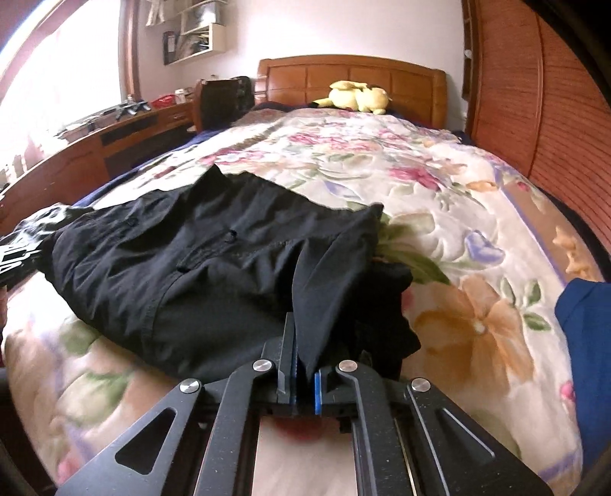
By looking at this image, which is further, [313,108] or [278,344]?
[313,108]

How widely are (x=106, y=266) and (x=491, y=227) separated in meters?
0.61

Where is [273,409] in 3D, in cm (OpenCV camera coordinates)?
(-0.9, 4.8, 6.5)

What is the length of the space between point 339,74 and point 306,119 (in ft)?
1.91

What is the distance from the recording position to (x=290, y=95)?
4.684ft

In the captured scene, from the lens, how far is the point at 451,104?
1.24m

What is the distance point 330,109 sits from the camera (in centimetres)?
124.0

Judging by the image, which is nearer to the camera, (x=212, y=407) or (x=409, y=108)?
(x=212, y=407)

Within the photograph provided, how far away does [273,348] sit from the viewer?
92 millimetres

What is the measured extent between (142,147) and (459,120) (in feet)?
7.30

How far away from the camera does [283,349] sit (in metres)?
0.09

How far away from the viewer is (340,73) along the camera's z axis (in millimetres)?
1281

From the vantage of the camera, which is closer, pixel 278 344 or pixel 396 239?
pixel 278 344

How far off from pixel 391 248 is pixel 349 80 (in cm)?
160.0

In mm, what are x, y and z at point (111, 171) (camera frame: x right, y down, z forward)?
(-1007, -463, 872)

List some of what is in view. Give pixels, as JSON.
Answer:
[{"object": "blue cloth", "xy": [584, 343]}]

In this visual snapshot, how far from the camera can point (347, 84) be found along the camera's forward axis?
1165 millimetres

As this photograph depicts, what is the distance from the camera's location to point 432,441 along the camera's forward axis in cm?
4.0
